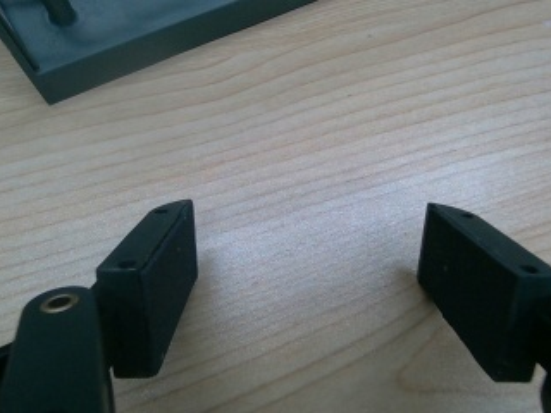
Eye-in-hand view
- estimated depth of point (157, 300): 6.8 centimetres
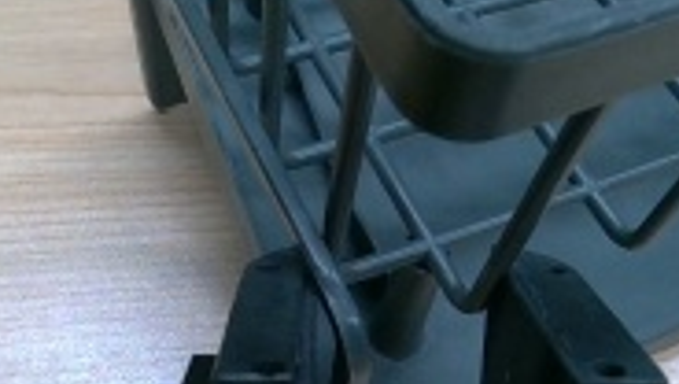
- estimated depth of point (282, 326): 8.2 centimetres
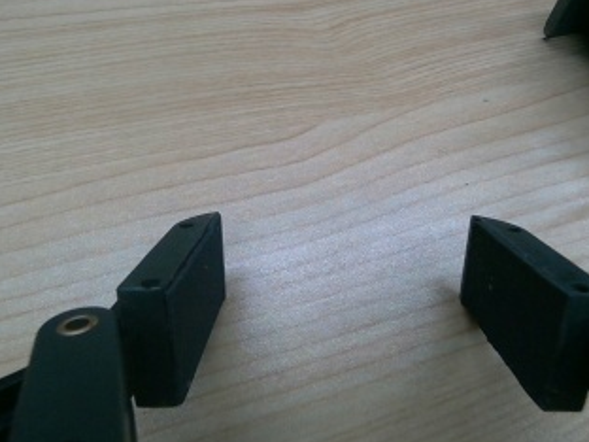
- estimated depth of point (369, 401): 9.5 centimetres
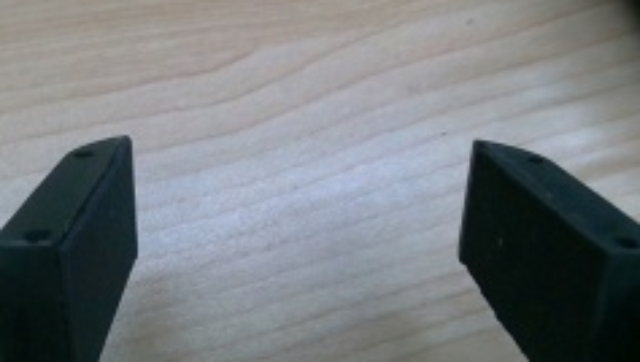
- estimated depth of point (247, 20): 15.1 centimetres
